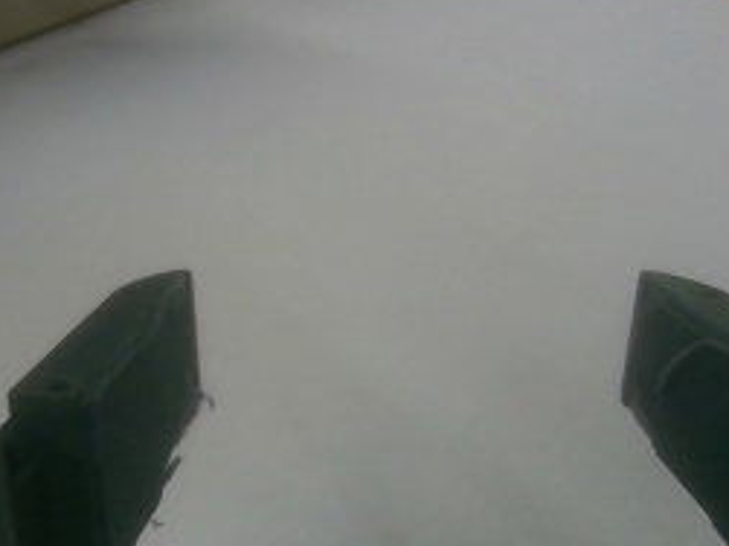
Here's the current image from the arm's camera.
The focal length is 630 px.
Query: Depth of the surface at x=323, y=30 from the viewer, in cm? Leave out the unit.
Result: 37.9
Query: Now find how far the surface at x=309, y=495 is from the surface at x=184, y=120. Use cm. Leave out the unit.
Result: 21.1
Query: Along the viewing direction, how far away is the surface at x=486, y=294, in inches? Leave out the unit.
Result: 8.6
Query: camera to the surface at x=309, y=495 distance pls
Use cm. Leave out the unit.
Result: 16.9
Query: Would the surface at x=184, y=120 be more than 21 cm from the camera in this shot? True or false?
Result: true
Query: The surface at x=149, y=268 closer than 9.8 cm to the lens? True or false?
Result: false
